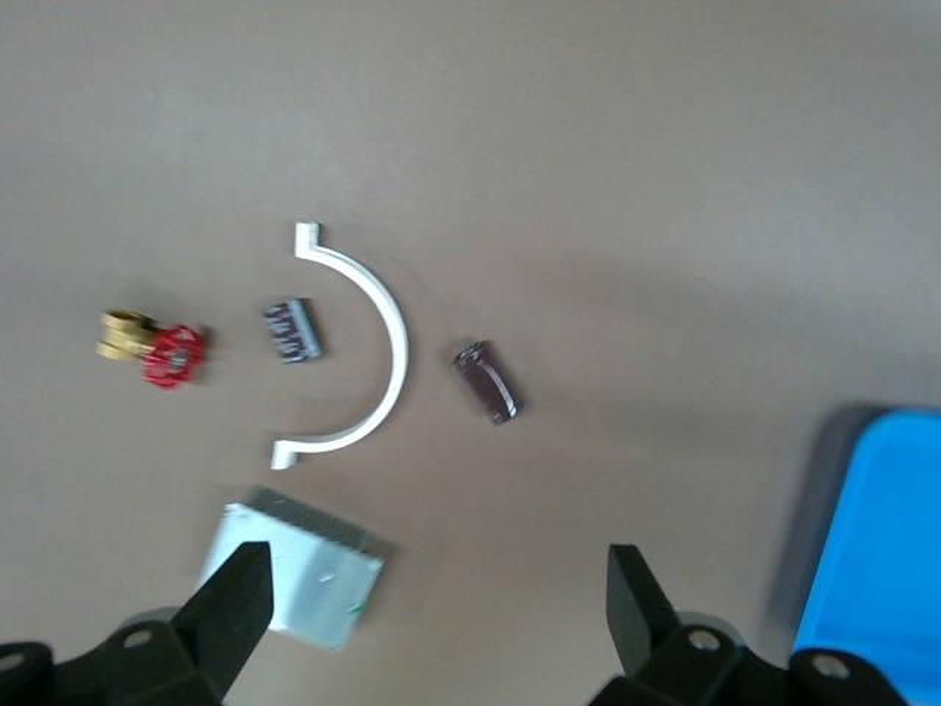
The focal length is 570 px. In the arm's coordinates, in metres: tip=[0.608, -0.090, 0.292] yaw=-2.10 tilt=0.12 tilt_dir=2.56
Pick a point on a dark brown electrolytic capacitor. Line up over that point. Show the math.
Dark brown electrolytic capacitor: pixel (475, 364)
Where the gripper would land: (464, 361)
Error right in the picture ~ 0.009 m
Error up in the picture ~ -0.002 m
Picture right, in the arm's axes = (cos(yaw), sin(yaw)) = (cos(-2.10), sin(-2.10)) = (-0.505, -0.863)
Picture up, in the arm's axes = (-sin(yaw), cos(yaw)) = (0.863, -0.505)
Move = error right * picture right + error up * picture up = 0.009 * (-0.505, -0.863) + (-0.002) * (0.863, -0.505) = (-0.006, -0.007) m
New position = tip + move = (0.608, -0.090) + (-0.006, -0.007) = (0.602, -0.097) m
Length of the move = sqrt((-0.006)**2 + (-0.007)**2) = 0.009 m
Lined up already (within 0.02 m)? 0.009 < 0.02, so yes
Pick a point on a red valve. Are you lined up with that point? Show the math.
Red valve: pixel (174, 359)
Where the gripper would land: (464, 361)
Error right in the picture ~ -0.218 m
Error up in the picture ~ 0.009 m
Picture right, in the arm's axes = (cos(yaw), sin(yaw)) = (cos(-2.10), sin(-2.10)) = (-0.505, -0.863)
Picture up, in the arm's axes = (-sin(yaw), cos(yaw)) = (0.863, -0.505)
Move = error right * picture right + error up * picture up = -0.218 * (-0.505, -0.863) + 0.009 * (0.863, -0.505) = (0.118, 0.184) m
New position = tip + move = (0.608, -0.090) + (0.118, 0.184) = (0.726, 0.094) m
Length of the move = sqrt(0.118**2 + 0.184**2) = 0.219 m
Lined up (within 0.02 m)? 0.219 >= 0.02, so no
